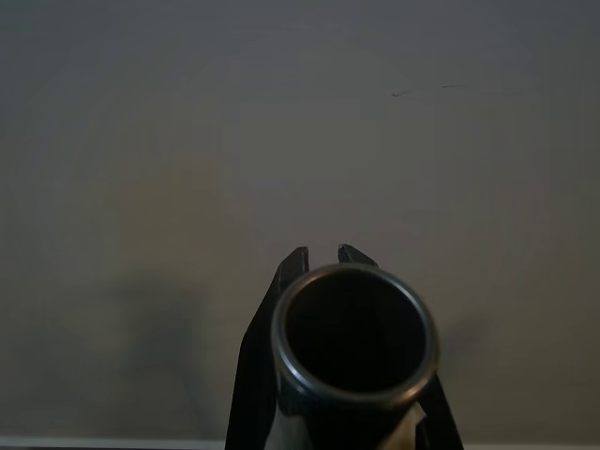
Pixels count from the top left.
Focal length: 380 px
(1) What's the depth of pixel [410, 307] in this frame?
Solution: The camera is 6.5 cm from pixel [410, 307].
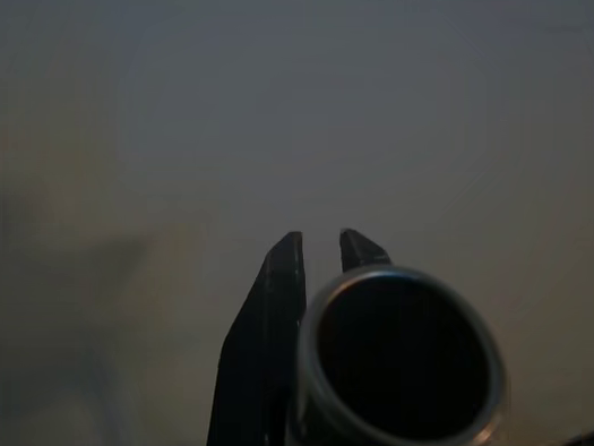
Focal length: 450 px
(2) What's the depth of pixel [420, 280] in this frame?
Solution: The camera is 6.8 cm from pixel [420, 280].
